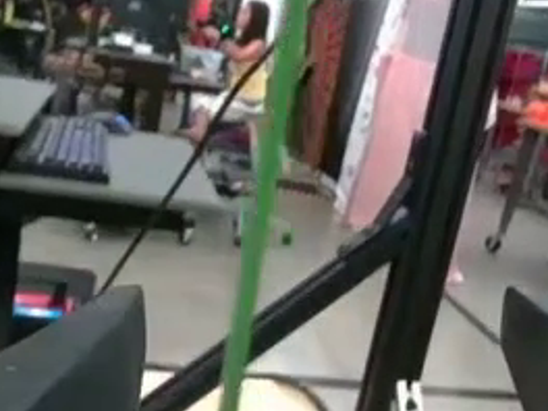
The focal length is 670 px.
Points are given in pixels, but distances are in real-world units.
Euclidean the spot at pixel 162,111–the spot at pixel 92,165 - 2.6 m
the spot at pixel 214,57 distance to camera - 3.9 m
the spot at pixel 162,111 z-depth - 3.6 m
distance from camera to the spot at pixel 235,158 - 4.2 m
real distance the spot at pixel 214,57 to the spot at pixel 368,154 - 1.3 m
